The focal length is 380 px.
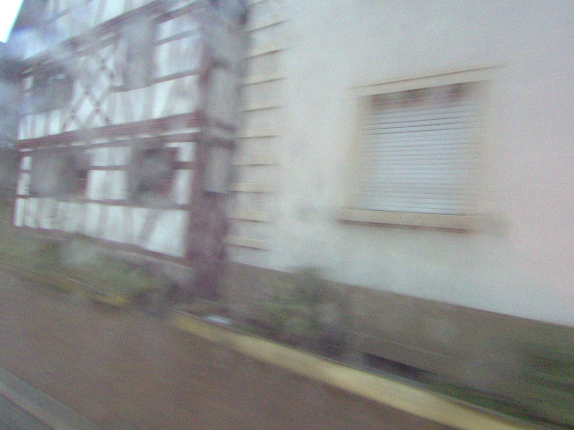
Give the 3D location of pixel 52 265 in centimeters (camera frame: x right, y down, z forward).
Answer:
(-427, 89, 655)

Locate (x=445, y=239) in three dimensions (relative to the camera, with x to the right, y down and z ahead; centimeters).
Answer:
(157, 24, 388)

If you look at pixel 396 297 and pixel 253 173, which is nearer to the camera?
pixel 396 297

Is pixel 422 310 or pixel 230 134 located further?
pixel 230 134

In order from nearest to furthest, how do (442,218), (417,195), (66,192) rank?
(442,218), (417,195), (66,192)

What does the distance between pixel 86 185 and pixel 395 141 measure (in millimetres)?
6799

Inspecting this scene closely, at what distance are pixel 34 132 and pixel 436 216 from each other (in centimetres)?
1055

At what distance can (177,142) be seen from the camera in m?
6.69

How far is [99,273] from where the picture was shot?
619 centimetres

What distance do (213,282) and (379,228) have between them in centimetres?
292

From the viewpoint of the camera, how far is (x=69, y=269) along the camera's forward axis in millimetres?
6434

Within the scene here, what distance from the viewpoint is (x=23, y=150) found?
413 inches

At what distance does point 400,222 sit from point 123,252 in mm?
5365

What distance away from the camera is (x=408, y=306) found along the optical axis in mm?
3972

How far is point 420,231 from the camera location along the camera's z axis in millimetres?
3999

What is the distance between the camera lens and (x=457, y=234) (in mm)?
3799

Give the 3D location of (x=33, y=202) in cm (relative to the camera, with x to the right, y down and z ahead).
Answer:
(-691, -34, 979)

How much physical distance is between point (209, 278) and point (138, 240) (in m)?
1.96

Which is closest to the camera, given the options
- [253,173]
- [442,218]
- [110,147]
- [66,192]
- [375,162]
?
[442,218]

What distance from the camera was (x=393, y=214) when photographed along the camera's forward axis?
4220 millimetres

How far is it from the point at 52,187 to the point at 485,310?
958 centimetres

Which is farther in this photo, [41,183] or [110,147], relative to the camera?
[41,183]

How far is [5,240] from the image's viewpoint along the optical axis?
8.73 meters
